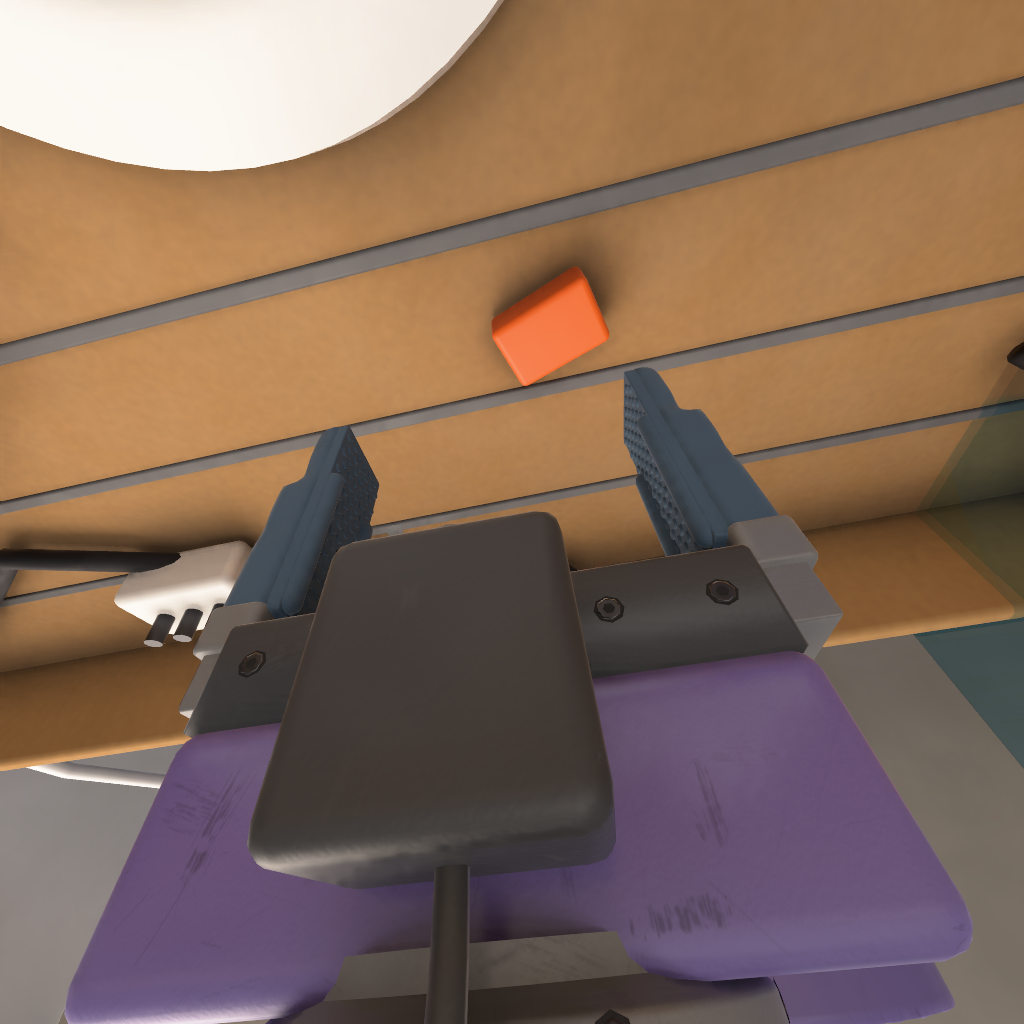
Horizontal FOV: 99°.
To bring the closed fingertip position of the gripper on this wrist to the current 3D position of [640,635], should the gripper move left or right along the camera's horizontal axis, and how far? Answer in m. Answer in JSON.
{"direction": "right", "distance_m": 0.027}

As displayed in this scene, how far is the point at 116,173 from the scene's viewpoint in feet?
0.51

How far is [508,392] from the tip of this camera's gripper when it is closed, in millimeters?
75

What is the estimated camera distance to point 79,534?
27.5cm

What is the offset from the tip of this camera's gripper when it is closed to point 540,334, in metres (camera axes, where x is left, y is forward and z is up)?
(-0.020, 0.030, 0.047)

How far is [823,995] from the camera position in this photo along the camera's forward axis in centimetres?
31.6

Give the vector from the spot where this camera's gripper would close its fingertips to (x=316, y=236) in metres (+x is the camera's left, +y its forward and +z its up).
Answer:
(0.071, 0.017, 0.082)

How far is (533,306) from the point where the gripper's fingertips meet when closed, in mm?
64

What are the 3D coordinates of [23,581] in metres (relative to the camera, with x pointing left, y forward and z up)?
(0.343, 0.302, -0.049)

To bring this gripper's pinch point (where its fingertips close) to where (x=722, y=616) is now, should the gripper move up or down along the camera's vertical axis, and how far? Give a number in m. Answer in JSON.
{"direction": "down", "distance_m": 0.045}

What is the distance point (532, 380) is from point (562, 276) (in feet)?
0.14

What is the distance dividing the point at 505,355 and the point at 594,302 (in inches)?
1.69

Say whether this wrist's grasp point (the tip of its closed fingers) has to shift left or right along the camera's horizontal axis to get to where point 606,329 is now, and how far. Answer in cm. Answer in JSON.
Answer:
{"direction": "right", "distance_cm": 4.8}

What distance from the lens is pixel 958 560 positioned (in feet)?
0.91

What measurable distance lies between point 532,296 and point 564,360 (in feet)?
0.10

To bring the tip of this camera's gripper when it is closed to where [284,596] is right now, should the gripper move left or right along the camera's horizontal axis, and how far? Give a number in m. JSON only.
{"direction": "left", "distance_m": 0.044}

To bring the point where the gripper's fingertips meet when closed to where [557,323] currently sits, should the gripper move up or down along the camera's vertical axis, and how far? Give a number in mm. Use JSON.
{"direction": "up", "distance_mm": 51}

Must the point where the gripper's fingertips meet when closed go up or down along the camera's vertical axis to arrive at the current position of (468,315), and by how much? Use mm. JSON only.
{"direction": "up", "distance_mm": 61}

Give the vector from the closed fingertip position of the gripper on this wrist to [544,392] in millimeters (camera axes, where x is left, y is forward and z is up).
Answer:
(-24, 68, 33)

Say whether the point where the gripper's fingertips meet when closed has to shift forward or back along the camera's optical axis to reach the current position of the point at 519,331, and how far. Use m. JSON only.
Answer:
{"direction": "forward", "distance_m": 0.028}
